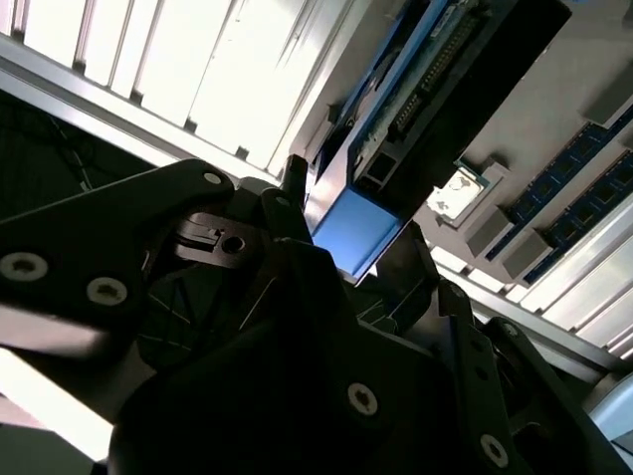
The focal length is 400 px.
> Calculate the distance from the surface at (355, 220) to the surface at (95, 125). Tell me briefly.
Looks like 9.4 inches.
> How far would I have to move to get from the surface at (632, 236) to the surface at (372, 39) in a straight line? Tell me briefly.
approx 9.7 inches
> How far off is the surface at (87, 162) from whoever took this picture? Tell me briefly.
About 46.3 inches.
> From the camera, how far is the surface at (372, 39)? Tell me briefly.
Looks like 9.2 inches.
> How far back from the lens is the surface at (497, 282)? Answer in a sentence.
Its depth is about 12.7 inches.
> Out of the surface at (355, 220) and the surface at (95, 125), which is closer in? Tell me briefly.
The surface at (355, 220), it seems.
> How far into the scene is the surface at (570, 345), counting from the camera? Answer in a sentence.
It's about 13.9 inches away.
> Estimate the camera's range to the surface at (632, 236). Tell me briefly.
11.7 inches, roughly.
